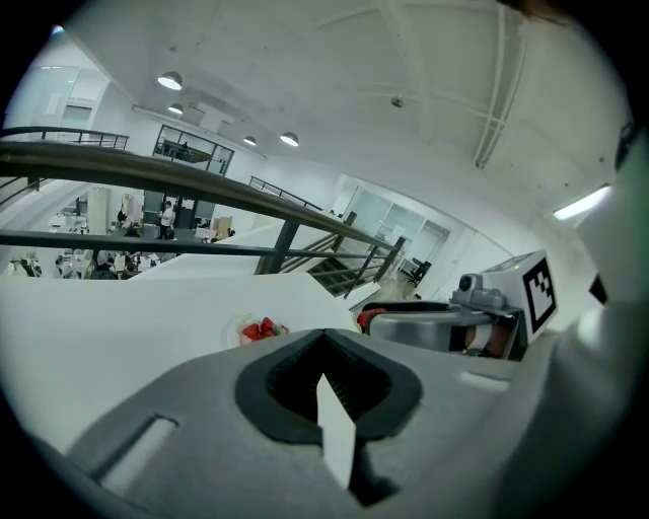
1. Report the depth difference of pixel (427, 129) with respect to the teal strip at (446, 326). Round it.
No teal strip visible
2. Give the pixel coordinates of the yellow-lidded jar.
Can't see any yellow-lidded jar
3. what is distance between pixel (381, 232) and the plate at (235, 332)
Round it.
5.6 meters
